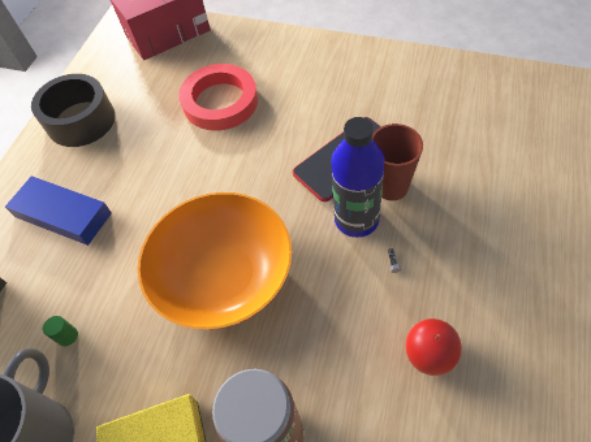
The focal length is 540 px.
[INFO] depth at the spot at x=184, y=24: 34.6 inches.
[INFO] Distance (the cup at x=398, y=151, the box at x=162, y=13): 17.1 inches.
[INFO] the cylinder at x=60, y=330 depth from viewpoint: 24.5 inches.
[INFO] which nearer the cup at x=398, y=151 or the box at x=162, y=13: The cup.
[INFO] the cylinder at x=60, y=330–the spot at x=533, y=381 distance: 20.5 inches.
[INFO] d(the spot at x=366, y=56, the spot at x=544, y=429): 23.2 inches.
